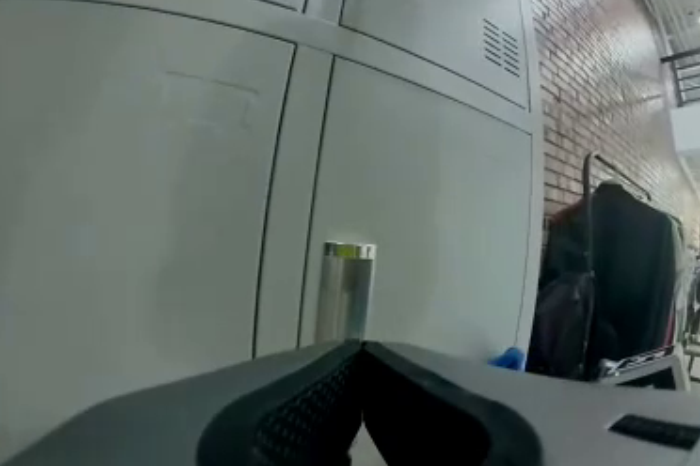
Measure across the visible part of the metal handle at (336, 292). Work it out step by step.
True size ~ 4.0 cm
Endpoints: (318, 290), (369, 296)
Apparent size = sqrt((369 - 318)**2 + (296 - 290)**2) = 51 px
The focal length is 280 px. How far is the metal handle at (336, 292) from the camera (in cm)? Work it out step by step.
Depth = focal length * true size / apparent size = 280 * 4.0 / 51 = 22.0 cm
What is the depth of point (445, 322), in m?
0.250
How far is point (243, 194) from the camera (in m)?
0.181
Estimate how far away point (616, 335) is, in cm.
66.1
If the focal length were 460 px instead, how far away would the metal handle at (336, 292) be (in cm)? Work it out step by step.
Depth = focal length * true size / apparent size = 460 * 4.0 / 51 = 36.1 cm
